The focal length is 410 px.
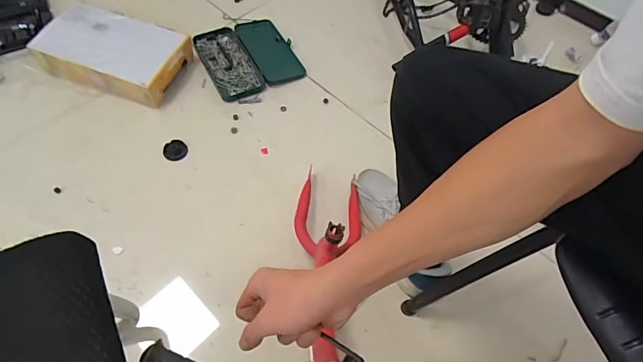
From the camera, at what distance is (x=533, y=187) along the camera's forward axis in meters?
0.332

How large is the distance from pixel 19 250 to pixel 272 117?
0.727m

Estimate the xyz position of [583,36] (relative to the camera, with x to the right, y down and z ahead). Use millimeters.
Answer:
(773, -431, 1271)

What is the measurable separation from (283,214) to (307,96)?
1.108ft

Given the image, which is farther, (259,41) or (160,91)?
(259,41)

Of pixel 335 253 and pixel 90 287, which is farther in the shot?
pixel 335 253

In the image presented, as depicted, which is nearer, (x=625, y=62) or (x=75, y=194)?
(x=625, y=62)

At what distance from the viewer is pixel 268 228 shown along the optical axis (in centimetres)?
88.1

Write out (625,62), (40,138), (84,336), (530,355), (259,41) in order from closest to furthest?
(625,62) → (84,336) → (530,355) → (40,138) → (259,41)

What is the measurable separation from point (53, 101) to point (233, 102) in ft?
1.443

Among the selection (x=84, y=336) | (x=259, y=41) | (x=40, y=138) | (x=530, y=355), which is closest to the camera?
(x=84, y=336)

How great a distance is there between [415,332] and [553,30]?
101.1 centimetres

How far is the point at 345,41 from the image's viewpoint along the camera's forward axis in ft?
4.788

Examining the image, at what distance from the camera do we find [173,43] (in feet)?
3.384

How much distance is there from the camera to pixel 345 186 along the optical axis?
94.1 centimetres

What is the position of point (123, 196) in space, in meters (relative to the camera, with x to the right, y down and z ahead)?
(-0.433, 0.033, 0.874)

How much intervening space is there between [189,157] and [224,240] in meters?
0.218

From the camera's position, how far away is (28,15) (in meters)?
1.049

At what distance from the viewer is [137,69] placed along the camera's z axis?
1051 mm

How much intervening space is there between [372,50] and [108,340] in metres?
1.386

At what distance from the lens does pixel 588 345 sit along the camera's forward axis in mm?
807

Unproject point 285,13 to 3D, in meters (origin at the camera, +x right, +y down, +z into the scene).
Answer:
(-0.118, -0.547, 1.316)

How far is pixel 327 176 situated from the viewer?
952mm
